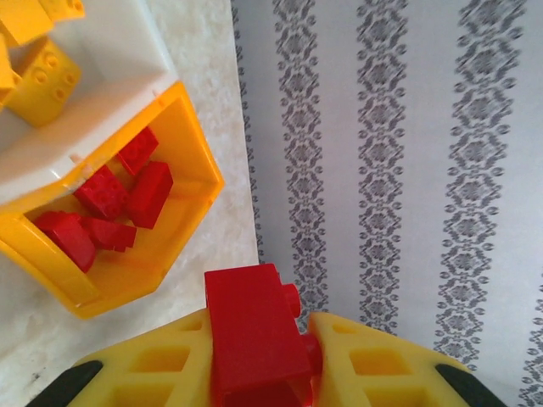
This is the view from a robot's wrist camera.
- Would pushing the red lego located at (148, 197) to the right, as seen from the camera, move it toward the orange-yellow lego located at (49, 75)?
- No.
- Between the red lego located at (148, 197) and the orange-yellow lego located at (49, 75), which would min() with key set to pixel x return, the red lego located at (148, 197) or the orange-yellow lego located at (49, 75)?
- The orange-yellow lego.
